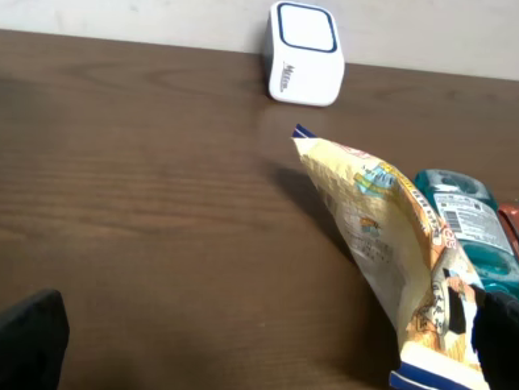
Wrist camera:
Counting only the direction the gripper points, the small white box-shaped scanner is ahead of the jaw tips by 43 cm.
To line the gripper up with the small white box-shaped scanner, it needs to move 4 cm right.
